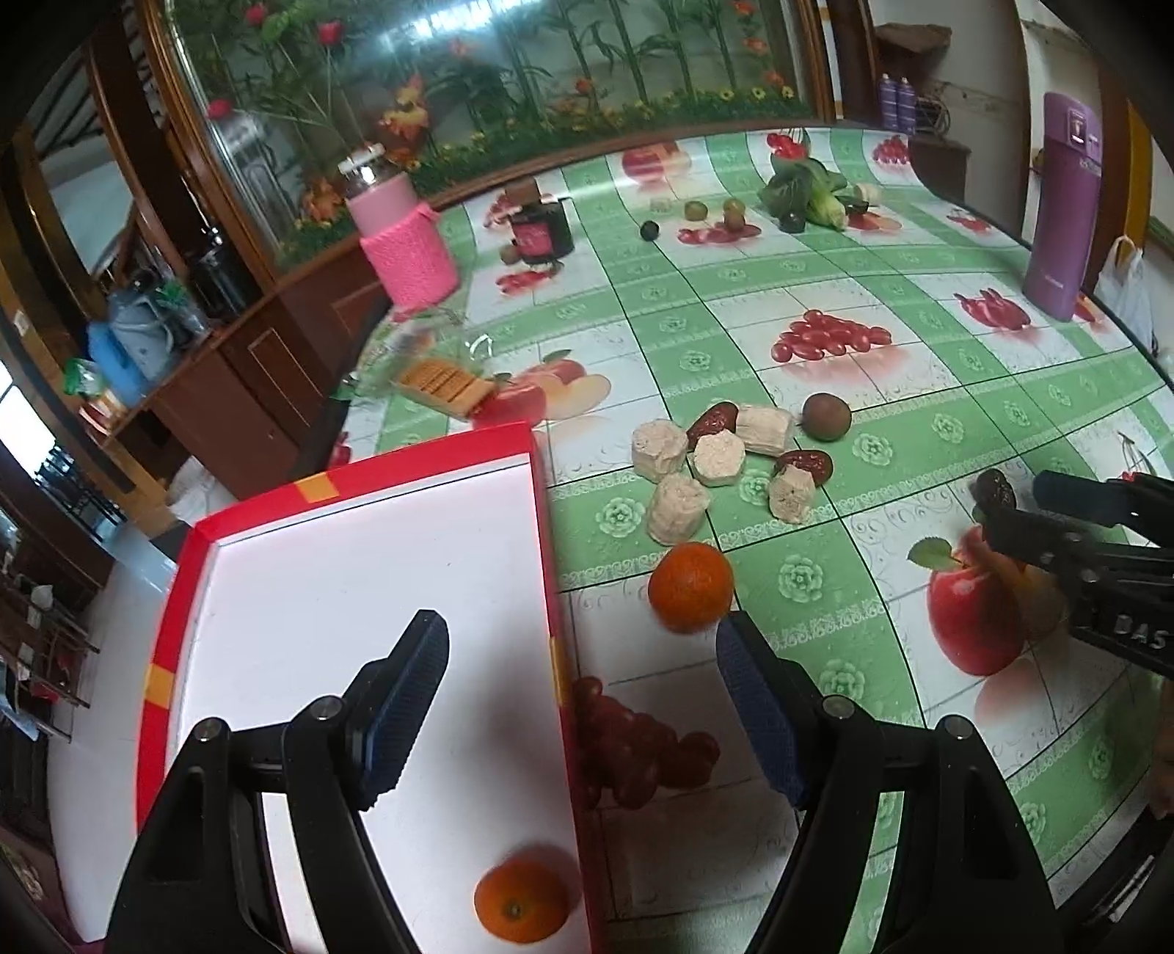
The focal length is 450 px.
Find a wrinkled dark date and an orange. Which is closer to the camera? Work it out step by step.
Wrinkled dark date: pixel (719, 419), depth ≈ 21.2 cm
Orange: pixel (690, 588), depth ≈ 15.1 cm
Compare the depths: 15.1 < 21.2
Answer: orange
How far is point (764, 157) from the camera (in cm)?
44.3
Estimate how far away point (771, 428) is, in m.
0.195
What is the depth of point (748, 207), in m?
0.422
